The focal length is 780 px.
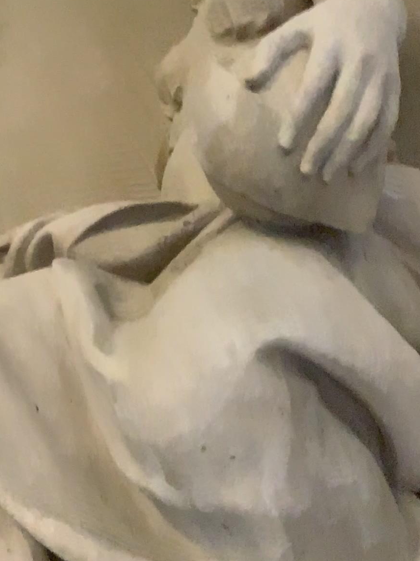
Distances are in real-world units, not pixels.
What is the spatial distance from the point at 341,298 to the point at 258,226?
0.23 meters

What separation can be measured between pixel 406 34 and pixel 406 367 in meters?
1.63

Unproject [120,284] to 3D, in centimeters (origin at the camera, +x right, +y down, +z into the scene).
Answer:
(-18, 1, 153)

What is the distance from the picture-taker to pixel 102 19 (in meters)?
3.43

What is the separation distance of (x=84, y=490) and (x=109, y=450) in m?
0.08

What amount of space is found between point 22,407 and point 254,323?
17.2 inches

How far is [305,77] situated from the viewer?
3.98ft

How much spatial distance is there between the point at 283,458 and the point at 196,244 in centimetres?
47

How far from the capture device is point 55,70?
334 centimetres

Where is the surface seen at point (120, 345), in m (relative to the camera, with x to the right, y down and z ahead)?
(-0.14, 0.10, 1.23)

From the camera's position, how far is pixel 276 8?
2056mm

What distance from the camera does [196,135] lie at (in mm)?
1355

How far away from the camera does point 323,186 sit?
4.18 ft

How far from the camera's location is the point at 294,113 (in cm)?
120

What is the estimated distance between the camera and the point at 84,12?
346cm

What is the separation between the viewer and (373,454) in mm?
1344

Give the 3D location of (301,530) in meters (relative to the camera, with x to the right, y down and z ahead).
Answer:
(0.13, 0.36, 1.13)
